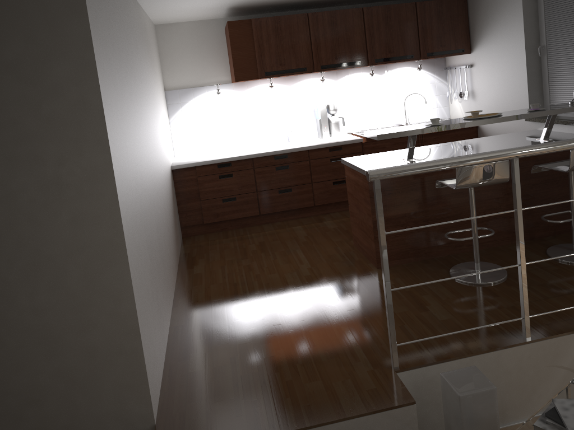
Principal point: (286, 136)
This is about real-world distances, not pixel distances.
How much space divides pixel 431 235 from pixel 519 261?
1285mm

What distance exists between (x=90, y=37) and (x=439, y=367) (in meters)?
2.36

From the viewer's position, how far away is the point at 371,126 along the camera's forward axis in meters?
6.14

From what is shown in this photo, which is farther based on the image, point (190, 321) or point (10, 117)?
point (190, 321)

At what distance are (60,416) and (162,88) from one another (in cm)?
366

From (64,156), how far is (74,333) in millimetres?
813

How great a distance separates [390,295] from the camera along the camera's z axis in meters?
2.49

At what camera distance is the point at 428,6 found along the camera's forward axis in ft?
17.9

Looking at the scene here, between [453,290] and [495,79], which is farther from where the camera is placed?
[495,79]

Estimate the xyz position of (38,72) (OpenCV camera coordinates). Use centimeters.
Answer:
(-106, -27, 210)

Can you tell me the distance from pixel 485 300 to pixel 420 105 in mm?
3450

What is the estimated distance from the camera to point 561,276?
333 cm

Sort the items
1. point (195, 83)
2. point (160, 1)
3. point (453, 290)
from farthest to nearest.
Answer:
point (195, 83) > point (160, 1) > point (453, 290)

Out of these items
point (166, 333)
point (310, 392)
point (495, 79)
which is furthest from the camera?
point (495, 79)

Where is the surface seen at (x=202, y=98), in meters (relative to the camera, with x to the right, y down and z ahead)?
(-1.00, -0.45, 5.76)

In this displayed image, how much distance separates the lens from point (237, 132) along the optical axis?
5.87m

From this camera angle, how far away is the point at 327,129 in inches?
229

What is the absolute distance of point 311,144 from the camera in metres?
5.44

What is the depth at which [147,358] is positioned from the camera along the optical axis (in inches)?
93.2

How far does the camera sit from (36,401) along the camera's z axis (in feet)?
7.30

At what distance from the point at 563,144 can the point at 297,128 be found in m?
3.53

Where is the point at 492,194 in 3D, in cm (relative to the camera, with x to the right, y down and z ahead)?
(165, 46, 393)

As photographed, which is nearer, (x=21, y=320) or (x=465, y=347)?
(x=21, y=320)
